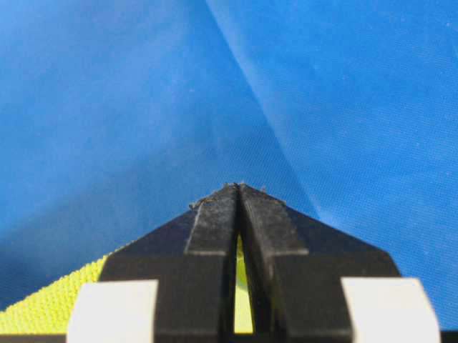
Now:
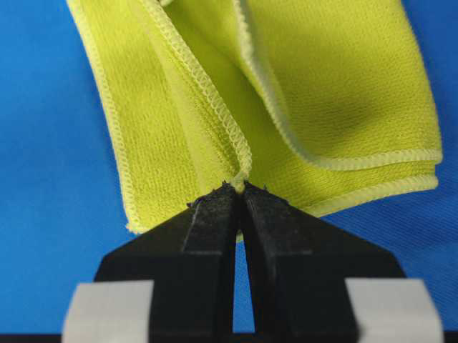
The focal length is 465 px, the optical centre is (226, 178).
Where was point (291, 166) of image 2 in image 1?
out of view
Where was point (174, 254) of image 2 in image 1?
on the gripper
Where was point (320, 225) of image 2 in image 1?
on the gripper
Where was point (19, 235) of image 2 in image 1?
out of view
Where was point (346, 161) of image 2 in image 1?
out of view
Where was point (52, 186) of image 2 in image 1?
out of view
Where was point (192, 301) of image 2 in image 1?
on the gripper
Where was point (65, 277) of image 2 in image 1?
out of view
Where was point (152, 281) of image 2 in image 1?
on the gripper
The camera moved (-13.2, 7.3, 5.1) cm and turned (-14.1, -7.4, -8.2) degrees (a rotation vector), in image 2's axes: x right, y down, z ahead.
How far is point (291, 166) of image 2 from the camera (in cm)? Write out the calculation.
In image 1: out of view, so can't triangulate
Depth ≈ 19.3 cm
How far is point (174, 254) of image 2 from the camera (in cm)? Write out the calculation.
In image 1: it moves with the camera, so can't triangulate
Depth ≈ 8.8 cm
